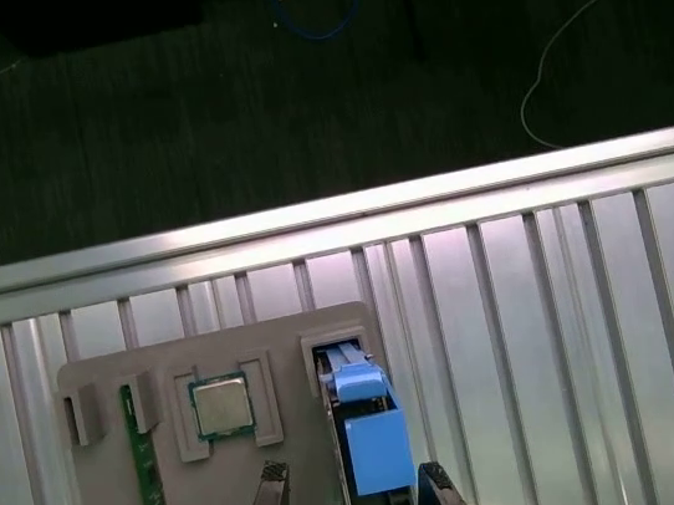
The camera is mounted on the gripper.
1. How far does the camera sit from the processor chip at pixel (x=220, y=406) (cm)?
about 29.5 cm
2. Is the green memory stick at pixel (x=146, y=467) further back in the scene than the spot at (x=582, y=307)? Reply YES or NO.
NO
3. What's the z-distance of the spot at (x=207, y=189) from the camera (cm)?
about 113.9 cm
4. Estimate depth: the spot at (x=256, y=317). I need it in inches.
about 12.6 in
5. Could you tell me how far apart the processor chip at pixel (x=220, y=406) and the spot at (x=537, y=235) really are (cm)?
about 23.6 cm
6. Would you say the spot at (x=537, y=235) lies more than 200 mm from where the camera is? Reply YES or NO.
YES
